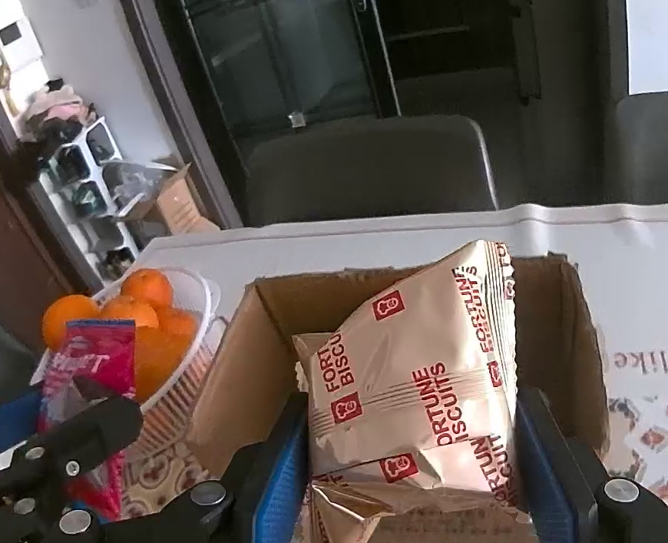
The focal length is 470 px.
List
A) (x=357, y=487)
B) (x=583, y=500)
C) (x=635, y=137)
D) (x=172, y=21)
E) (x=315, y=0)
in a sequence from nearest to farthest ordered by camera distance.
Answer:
(x=583, y=500) → (x=357, y=487) → (x=635, y=137) → (x=315, y=0) → (x=172, y=21)

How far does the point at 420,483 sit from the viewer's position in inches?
3.44

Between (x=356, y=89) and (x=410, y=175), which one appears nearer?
(x=410, y=175)

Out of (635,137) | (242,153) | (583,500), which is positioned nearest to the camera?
(583,500)

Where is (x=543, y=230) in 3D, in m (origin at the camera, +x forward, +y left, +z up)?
(0.534, -0.252, 0.052)

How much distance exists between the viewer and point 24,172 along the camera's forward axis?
161.8 centimetres

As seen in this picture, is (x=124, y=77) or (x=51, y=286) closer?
(x=124, y=77)

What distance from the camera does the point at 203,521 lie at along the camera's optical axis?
7.2 cm

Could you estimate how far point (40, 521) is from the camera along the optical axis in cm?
9.1

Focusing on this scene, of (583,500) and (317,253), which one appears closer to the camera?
(583,500)

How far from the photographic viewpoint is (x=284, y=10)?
1377 millimetres

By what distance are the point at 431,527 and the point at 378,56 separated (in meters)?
1.40

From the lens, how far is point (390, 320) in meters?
0.10

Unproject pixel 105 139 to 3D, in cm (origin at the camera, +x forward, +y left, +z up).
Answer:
(172.7, 95.0, 52.9)

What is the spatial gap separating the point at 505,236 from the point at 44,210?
1883 mm

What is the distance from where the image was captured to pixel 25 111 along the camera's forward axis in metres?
1.59

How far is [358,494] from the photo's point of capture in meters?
0.10

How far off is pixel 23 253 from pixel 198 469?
186.1 centimetres

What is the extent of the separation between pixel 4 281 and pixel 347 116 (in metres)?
1.57

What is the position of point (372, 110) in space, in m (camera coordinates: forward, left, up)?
(1.533, -0.117, 0.544)

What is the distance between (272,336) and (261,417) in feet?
0.22

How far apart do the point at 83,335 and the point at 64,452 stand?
61 millimetres

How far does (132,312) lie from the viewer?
18.24 inches
